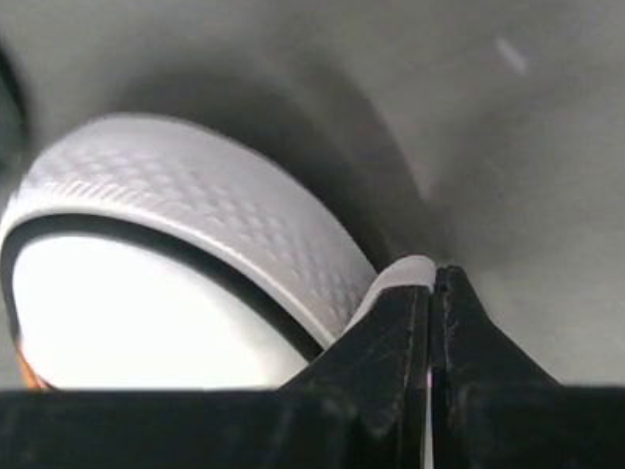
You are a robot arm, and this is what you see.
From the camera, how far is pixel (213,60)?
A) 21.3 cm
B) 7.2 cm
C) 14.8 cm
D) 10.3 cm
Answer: C
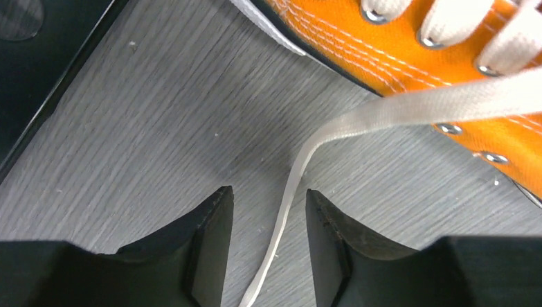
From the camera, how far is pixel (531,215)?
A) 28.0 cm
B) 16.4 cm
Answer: B
